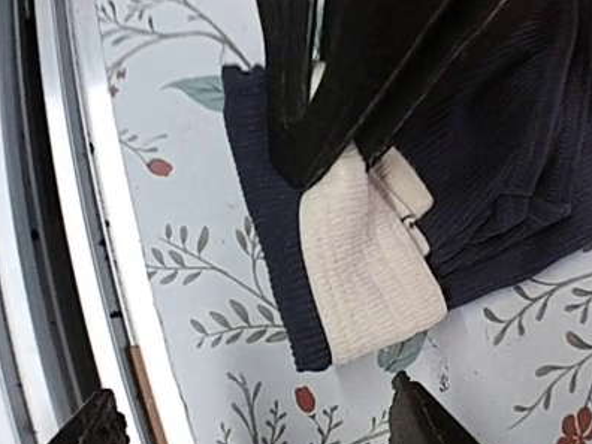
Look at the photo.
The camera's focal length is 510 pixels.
My hand camera: how far up or down to the cloth near x=375, y=289 from my aim?
Answer: 0.5 cm up relative to the gripper axis.
Quick one: is the cloth near x=375, y=289 leftward of the tool tip? True or false?
Answer: False
Determine if the end effector, advanced 1.5 cm along its pointing direction, would still be short of the cloth near x=375, y=289. True or false?
Answer: True
